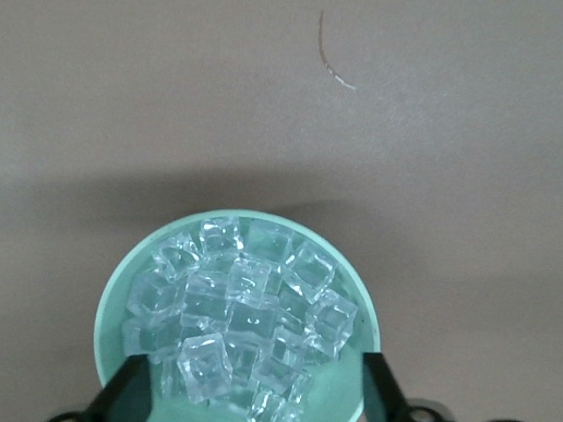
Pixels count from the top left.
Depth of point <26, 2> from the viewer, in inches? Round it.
9 inches
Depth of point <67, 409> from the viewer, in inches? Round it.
10 inches
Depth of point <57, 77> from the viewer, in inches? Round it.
9 inches
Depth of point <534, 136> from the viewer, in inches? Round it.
9 inches
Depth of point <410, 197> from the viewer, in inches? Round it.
9 inches
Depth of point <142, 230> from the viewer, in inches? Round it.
10 inches
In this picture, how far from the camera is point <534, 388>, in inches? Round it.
10 inches
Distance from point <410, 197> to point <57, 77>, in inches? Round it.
8 inches
